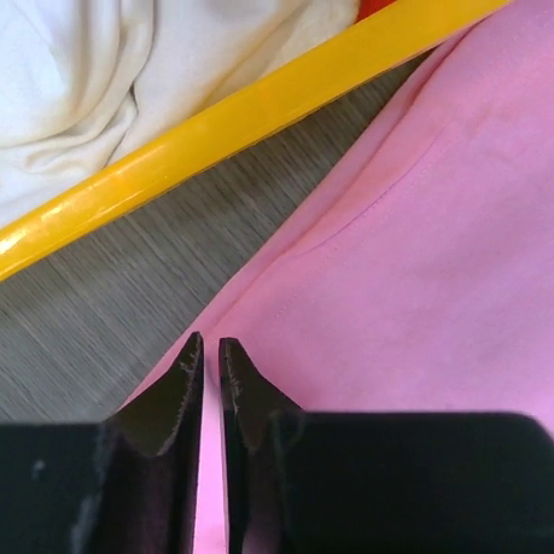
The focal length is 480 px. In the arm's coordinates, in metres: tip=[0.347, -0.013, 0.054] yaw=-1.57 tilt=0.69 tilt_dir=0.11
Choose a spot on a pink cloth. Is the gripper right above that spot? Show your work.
Pink cloth: at (436, 280)
Where the gripper would land: (223, 321)
Gap right in the picture ≈ 0.079 m
Gap up in the picture ≈ 0.017 m
Picture right, in the arm's axes = (cos(yaw), sin(yaw)) = (cos(-1.57), sin(-1.57)) = (0.001, -1.000)
Picture up, in the arm's axes = (-sin(yaw), cos(yaw)) = (1.000, 0.001)
Move = gap right * picture right + gap up * picture up = 0.079 * (0.001, -1.000) + 0.017 * (1.000, 0.001) = (0.017, -0.079) m
Goal = tip + move = (0.347, -0.013) + (0.017, -0.079) = (0.364, -0.092) m
Distance to move = sqrt(0.017^2 + (-0.079)^2) = 0.081 m
Lined up (within 0.02 m)? 0.081 >= 0.02, so no
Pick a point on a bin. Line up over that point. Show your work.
Bin: at (409, 27)
Where the gripper would land: (223, 321)
Gap right in the picture ≈ 0.047 m
Gap up in the picture ≈ 0.084 m
Picture right, in the arm's axes = (cos(yaw), sin(yaw)) = (cos(-1.57), sin(-1.57)) = (0.001, -1.000)
Picture up, in the arm's axes = (-sin(yaw), cos(yaw)) = (1.000, 0.001)
Move = gap right * picture right + gap up * picture up = 0.047 * (0.001, -1.000) + 0.084 * (1.000, 0.001) = (0.084, -0.047) m
Goal = tip + move = (0.347, -0.013) + (0.084, -0.047) = (0.431, -0.060) m
Distance to move = sqrt(0.084^2 + (-0.047)^2) = 0.096 m
Lined up before moving (within 0.02 m)? 0.096 >= 0.02, so no
